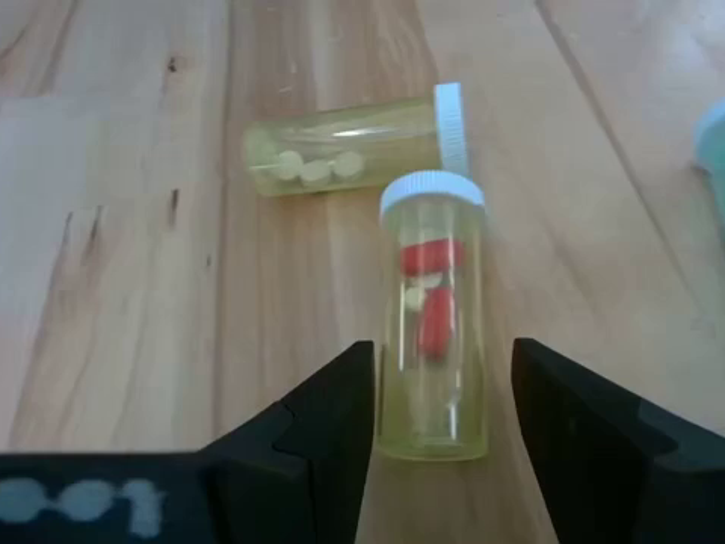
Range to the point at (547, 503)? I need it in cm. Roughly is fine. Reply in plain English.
The camera is separated from the point at (547, 503) by 8 cm.
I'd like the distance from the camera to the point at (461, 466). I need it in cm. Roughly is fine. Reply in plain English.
The distance between the lens and the point at (461, 466) is 10 cm.
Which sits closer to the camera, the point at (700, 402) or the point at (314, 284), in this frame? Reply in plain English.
In the depth comparison of the point at (700, 402) and the point at (314, 284), the closer one is the point at (700, 402).
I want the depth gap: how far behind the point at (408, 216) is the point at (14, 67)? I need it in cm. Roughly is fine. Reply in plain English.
Taking the point at (408, 216) as the reference, the point at (14, 67) is farther away by 11 cm.
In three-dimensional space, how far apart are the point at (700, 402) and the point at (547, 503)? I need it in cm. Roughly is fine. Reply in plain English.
Measured point to point, the point at (700, 402) and the point at (547, 503) are 4 cm apart.
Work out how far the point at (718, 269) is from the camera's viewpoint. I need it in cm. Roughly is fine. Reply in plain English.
From the viewpoint of this photo, the point at (718, 269) is 11 cm away.
